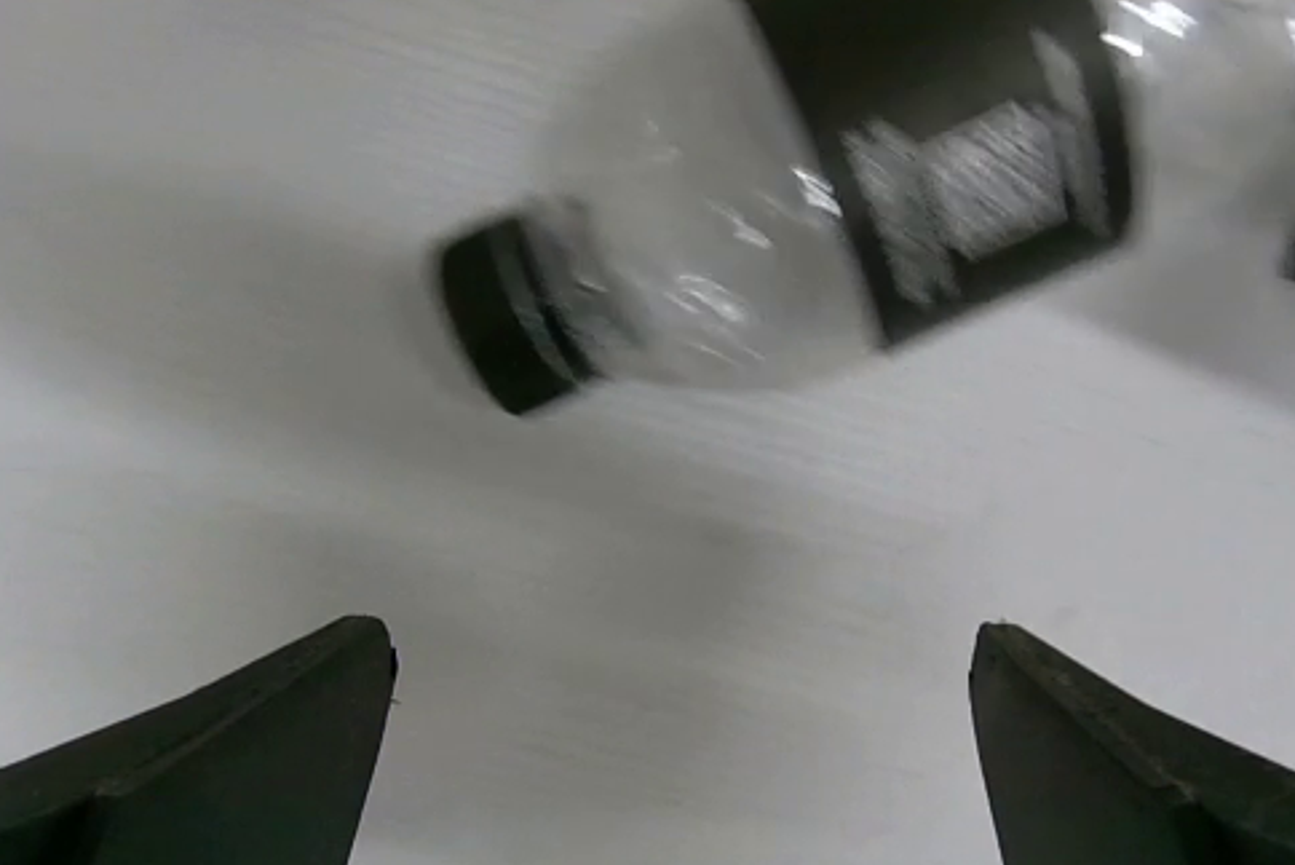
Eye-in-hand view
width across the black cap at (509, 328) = 1.6 cm
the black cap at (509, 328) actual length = 3.0 cm
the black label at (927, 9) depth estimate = 13.8 cm
